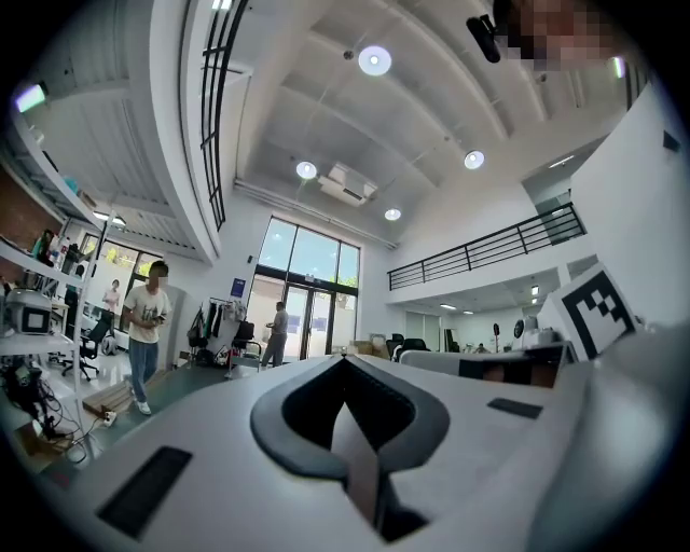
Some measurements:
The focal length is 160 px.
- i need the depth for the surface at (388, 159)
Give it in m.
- about 4.40 m
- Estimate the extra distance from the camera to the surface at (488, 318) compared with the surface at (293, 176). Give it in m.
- about 1.22 m
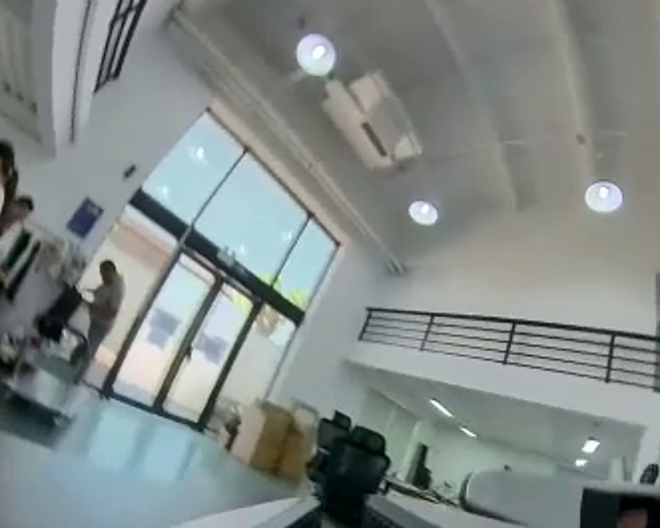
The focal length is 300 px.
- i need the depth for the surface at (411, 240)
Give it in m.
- about 7.56 m
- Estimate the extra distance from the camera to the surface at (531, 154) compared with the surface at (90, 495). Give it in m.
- about 4.47 m
